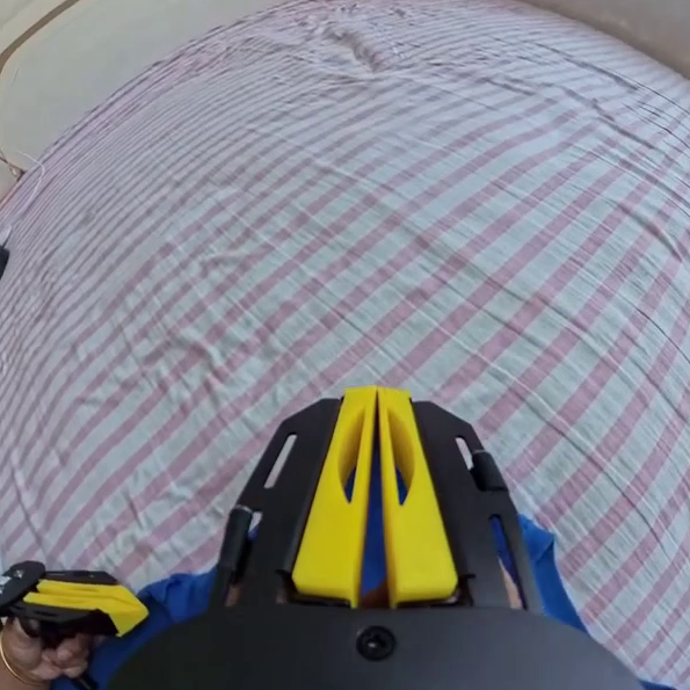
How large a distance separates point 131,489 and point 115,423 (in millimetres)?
89

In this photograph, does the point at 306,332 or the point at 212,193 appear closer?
the point at 306,332

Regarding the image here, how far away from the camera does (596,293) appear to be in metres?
0.278

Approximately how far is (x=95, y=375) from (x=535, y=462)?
0.540 meters

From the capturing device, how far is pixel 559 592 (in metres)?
0.173

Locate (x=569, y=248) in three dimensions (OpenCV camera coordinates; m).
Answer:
(0.251, -0.119, 0.309)

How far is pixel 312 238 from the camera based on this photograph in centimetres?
39.1

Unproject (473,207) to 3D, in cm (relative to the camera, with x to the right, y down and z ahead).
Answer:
(15.2, -17.2, 36.1)

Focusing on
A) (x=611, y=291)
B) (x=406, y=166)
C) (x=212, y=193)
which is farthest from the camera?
(x=212, y=193)

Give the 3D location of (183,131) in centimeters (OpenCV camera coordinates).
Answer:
(-37.5, -49.5, 62.1)

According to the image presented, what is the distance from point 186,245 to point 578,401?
522 millimetres

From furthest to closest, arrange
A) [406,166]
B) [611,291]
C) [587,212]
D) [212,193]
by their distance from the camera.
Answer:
[212,193]
[406,166]
[587,212]
[611,291]

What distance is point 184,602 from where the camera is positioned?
224 mm

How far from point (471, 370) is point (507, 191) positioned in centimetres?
25.2

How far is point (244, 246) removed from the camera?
411 millimetres

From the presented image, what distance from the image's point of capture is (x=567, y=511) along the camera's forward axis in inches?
7.98

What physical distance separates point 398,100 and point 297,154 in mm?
221

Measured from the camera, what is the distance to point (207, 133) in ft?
1.910

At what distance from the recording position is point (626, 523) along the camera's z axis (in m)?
0.180

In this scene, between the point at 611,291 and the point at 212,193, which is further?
the point at 212,193

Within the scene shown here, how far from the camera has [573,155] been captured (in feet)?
1.219

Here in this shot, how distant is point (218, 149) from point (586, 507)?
29.53 inches

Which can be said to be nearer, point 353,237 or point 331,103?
point 353,237
